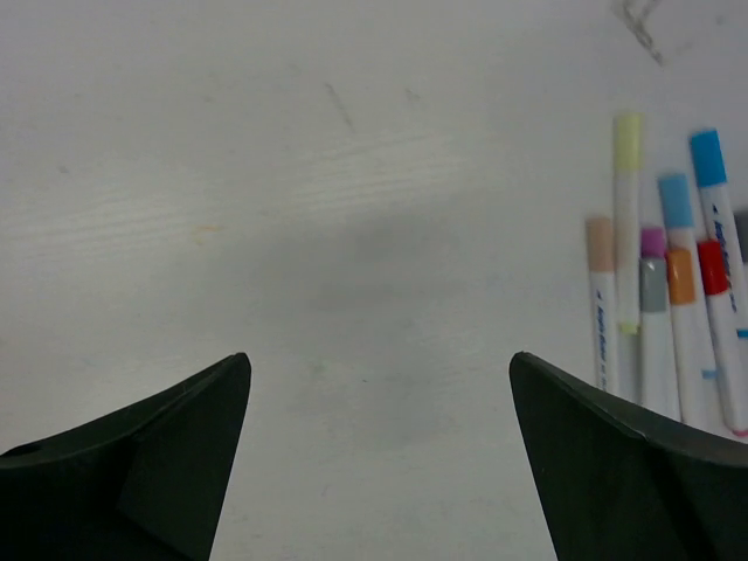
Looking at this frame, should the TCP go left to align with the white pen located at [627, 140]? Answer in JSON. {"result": false}
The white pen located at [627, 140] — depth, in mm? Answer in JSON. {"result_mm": 254}
